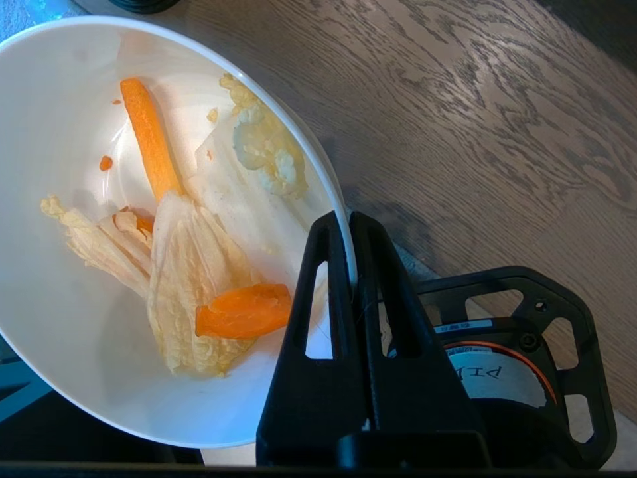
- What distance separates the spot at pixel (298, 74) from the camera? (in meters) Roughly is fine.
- 0.74 m.
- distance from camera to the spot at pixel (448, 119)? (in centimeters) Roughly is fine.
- 71 cm.
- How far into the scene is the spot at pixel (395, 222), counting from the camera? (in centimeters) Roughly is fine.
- 78 cm.
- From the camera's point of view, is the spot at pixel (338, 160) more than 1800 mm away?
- No.
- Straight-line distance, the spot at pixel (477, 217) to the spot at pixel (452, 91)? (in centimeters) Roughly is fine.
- 22 cm.
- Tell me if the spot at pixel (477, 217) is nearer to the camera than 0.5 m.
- No.
